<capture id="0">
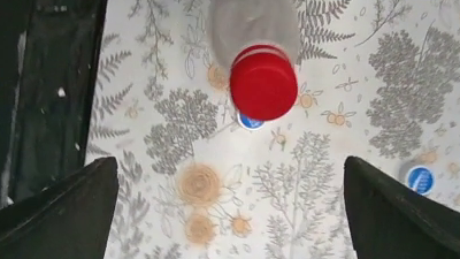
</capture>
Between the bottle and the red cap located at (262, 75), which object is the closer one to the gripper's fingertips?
The red cap
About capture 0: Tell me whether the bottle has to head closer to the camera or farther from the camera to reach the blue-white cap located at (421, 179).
Farther
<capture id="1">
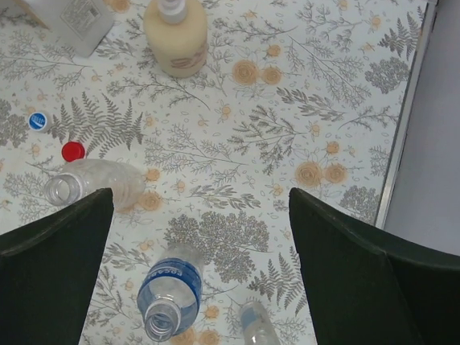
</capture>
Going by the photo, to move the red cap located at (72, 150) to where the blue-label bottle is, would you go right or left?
Right
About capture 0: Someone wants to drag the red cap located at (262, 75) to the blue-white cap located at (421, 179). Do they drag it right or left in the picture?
Right
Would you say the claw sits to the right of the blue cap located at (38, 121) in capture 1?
Yes
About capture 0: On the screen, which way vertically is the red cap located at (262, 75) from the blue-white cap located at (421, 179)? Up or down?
Up
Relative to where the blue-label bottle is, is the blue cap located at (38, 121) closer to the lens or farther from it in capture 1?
Farther
